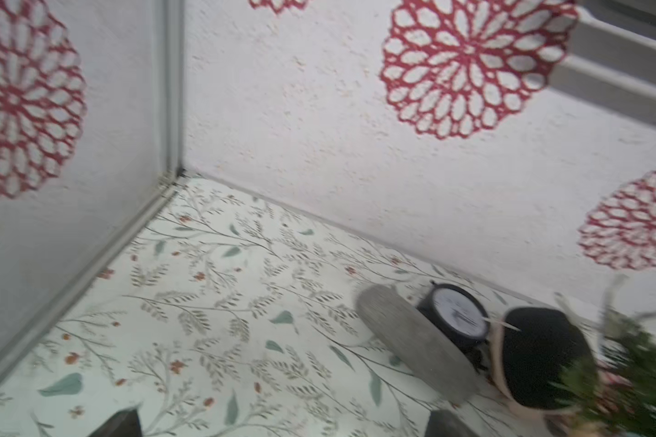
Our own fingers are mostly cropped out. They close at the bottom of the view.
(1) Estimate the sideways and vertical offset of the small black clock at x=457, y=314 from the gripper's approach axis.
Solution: Right by 221 mm / down by 164 mm
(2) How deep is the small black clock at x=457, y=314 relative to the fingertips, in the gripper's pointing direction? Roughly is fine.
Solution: 266 mm
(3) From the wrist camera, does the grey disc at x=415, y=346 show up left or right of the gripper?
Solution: Right
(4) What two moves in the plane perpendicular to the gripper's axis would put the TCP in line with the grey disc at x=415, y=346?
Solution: Right by 145 mm / down by 165 mm
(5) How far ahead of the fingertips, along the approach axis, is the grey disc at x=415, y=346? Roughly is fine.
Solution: 210 mm
